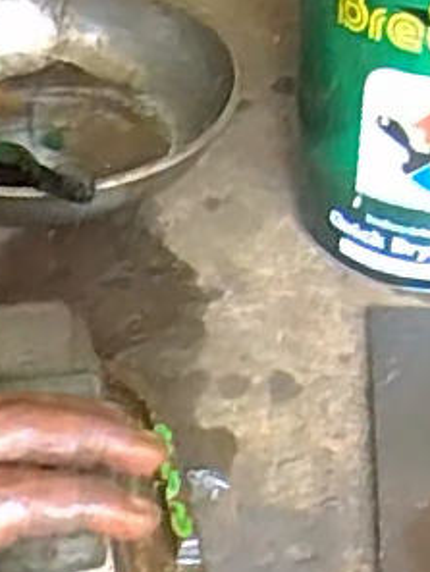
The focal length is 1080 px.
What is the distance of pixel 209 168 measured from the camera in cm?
70.3

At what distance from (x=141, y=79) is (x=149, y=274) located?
0.615 feet

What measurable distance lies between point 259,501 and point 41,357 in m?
0.157

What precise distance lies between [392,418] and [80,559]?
0.766ft

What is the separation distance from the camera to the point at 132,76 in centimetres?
76.5

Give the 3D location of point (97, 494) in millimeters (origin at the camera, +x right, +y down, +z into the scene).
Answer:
(-32, 57, 299)

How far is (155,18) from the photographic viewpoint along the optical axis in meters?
0.755

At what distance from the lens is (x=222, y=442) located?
1.785 ft

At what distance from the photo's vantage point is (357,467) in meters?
0.526

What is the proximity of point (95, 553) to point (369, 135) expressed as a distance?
0.925 feet

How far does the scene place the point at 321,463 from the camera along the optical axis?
0.530 metres

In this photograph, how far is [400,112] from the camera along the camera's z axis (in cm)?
52.7

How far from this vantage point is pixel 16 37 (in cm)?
78.7

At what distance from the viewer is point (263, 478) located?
52.4cm

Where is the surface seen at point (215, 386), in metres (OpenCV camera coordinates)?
(0.000, 0.053, 0.567)

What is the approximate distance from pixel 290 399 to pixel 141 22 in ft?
1.090

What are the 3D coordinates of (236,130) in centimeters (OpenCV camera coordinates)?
(1.4, -10.5, 72.3)

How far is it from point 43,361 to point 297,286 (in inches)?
9.55
